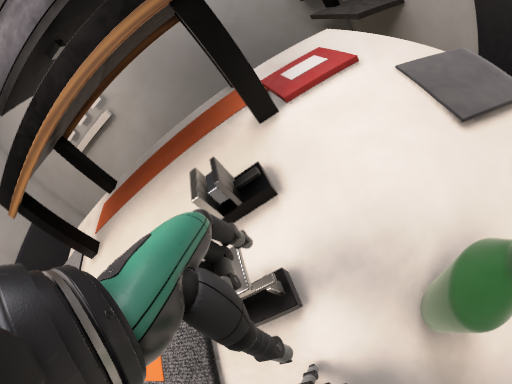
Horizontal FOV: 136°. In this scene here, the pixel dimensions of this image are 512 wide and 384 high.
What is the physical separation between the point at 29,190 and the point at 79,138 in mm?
958

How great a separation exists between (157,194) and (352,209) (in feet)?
2.124

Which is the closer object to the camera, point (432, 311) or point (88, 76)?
point (432, 311)

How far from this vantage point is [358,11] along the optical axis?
89.7 centimetres

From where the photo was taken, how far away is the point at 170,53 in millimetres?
1399

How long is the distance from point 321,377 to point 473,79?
0.693m

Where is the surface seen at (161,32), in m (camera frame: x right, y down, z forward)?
(-0.436, -0.735, 0.738)

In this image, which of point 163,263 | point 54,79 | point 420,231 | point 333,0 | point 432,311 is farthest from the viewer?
point 333,0

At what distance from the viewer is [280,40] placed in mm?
1558

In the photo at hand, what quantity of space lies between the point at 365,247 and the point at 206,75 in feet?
5.921

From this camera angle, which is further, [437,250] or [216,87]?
[216,87]

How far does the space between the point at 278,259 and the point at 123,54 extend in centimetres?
98.0

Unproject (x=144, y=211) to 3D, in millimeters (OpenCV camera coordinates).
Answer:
(-404, 71, 708)

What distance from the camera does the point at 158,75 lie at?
1.486m

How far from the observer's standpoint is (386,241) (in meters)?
0.268

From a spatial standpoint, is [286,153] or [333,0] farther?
[333,0]

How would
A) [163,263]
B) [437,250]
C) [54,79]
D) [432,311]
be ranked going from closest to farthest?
1. [163,263]
2. [432,311]
3. [437,250]
4. [54,79]

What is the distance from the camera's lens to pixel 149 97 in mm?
1581

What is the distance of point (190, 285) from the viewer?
0.086m

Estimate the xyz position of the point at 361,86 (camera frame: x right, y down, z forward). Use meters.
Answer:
(0.286, -0.286, 0.489)

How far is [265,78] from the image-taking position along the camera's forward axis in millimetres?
767

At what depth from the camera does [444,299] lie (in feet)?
0.353

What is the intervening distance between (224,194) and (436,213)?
37.0 cm
